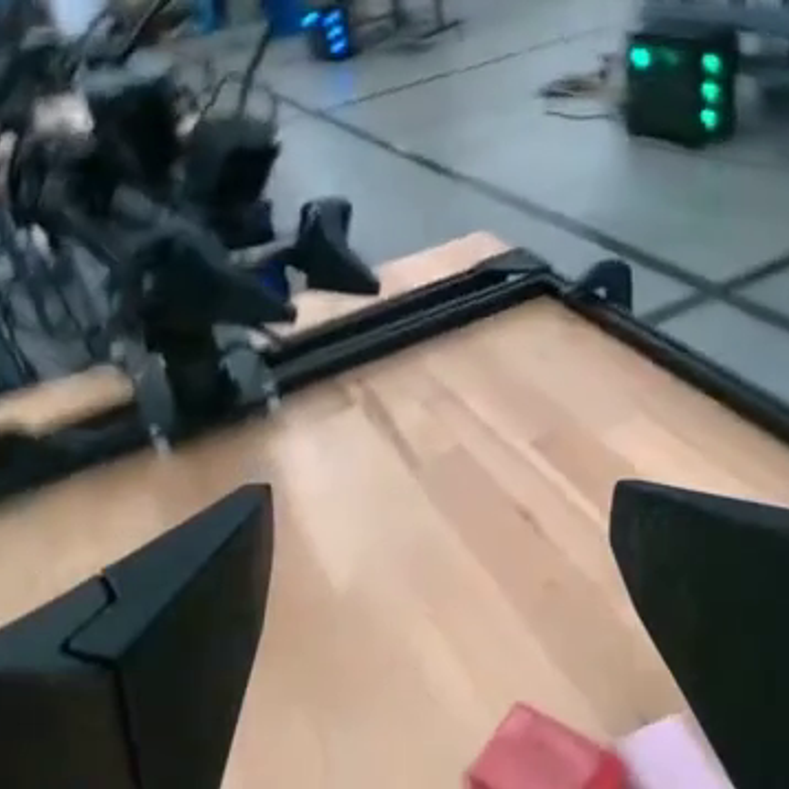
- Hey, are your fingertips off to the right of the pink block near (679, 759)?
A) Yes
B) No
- B)
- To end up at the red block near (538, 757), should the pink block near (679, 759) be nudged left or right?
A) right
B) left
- B)
